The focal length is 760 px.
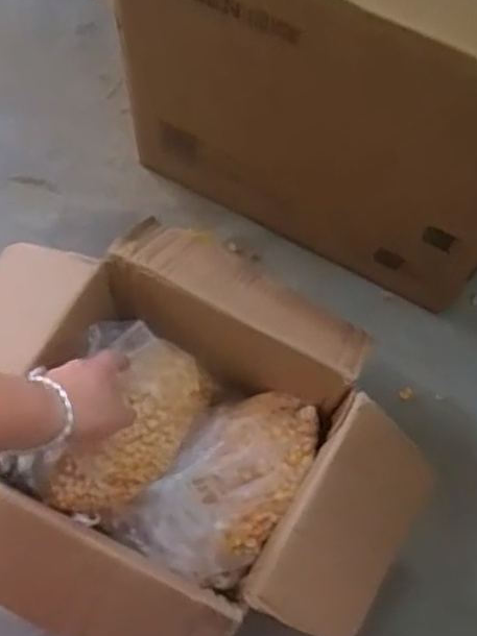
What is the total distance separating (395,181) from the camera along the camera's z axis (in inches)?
27.41

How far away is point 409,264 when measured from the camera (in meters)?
0.757

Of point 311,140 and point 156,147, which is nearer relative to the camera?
point 311,140

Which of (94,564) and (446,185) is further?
(446,185)

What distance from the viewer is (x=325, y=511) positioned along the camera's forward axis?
1.955 feet

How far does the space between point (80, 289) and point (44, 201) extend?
0.815 feet

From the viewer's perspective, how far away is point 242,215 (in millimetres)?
853

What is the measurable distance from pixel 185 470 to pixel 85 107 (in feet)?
1.517

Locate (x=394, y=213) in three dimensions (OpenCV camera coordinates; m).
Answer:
(0.140, -0.091, 0.724)

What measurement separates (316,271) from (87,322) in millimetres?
281

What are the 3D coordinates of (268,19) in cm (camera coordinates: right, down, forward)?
(2.1, -21.5, 60.2)

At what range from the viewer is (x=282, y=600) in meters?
0.565

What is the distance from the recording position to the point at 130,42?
695 millimetres

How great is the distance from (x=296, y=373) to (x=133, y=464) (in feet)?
0.526

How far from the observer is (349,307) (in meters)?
0.813

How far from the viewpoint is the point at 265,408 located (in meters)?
0.684

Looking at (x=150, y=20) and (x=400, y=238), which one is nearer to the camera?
(x=150, y=20)

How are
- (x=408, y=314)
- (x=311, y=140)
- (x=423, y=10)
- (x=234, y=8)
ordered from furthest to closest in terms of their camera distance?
(x=408, y=314), (x=311, y=140), (x=234, y=8), (x=423, y=10)

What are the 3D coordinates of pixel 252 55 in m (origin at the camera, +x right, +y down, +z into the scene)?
(0.009, -0.206, 0.650)

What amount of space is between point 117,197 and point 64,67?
7.29 inches

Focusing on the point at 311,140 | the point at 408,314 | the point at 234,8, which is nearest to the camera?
the point at 234,8

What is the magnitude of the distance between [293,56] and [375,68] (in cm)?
6.6

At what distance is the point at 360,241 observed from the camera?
0.777m
